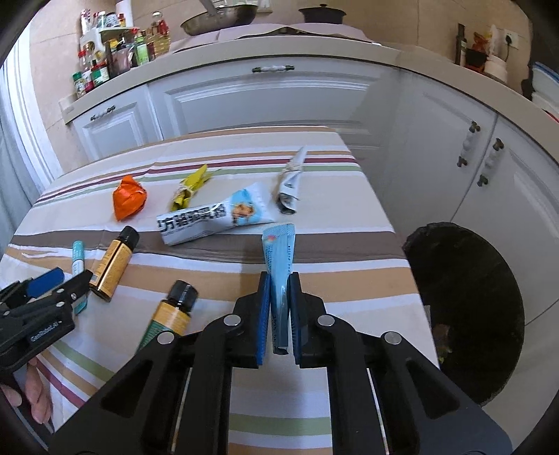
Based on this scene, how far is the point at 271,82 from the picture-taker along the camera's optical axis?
0.535 metres

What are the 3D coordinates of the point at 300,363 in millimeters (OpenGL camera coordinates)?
(7, -48, -65)

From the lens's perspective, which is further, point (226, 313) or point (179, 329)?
point (226, 313)

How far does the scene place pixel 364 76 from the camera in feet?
1.707

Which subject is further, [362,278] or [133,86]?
[133,86]

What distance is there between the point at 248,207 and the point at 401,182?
675 mm

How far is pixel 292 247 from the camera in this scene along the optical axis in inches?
5.47

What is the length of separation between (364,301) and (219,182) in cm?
19.1

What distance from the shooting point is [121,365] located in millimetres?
97

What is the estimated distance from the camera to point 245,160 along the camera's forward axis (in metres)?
0.267

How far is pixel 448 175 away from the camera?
425mm

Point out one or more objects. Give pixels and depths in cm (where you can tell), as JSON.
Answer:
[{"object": "blue sachet", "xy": [280, 277], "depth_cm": 12.2}, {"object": "black bin", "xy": [465, 305]}]

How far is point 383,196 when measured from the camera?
2.662ft

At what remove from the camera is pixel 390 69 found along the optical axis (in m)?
0.488

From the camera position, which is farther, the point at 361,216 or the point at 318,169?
the point at 318,169

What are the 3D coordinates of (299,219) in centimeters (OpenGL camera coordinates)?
(1.7, 0.5, -18.9)

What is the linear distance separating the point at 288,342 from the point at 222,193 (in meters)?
0.165

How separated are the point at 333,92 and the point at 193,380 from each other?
2.360 feet
